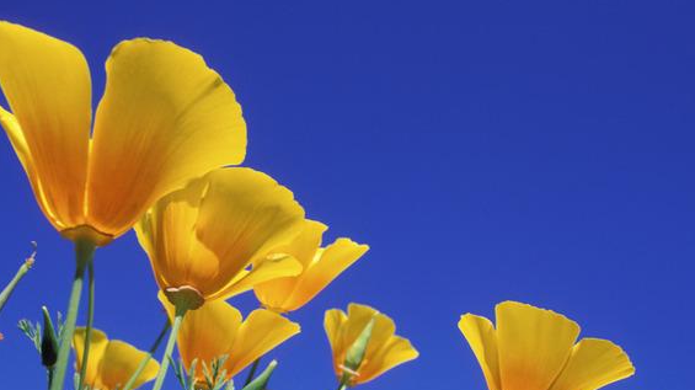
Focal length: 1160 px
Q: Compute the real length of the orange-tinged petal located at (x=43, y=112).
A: Approx. 4.3 centimeters.
